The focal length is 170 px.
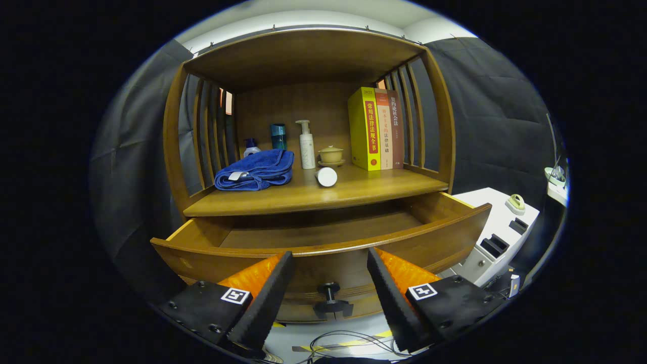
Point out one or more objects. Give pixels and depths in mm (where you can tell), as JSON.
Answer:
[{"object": "folded blue towel", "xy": [255, 172], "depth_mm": 352}, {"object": "white cylindrical tube", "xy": [326, 176], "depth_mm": 336}, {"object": "pulled-out brown wooden drawer", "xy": [323, 243]}, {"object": "wooden countertop", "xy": [354, 194], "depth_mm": 287}]

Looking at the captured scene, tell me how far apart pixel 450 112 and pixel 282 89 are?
1.845 ft

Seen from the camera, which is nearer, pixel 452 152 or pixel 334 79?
pixel 452 152

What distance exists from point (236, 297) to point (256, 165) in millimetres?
359

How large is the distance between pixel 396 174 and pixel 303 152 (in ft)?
1.057

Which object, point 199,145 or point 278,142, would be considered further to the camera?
point 278,142

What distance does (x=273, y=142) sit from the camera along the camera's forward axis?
0.536m

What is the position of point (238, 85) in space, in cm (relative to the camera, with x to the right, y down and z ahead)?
(-30.9, -41.1, 39.9)

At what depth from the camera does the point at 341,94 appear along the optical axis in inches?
21.39

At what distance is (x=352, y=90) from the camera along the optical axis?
53.8 cm

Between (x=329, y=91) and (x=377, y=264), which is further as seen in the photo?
(x=329, y=91)

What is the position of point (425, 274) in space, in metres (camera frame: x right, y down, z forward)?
(0.067, 0.067, 0.084)

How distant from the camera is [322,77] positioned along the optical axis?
460 millimetres

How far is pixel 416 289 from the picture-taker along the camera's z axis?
2.50 inches

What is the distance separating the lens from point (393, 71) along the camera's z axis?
0.357 meters

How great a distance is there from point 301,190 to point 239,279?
0.856ft

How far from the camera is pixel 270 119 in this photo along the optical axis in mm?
548

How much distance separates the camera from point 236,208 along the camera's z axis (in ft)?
0.851
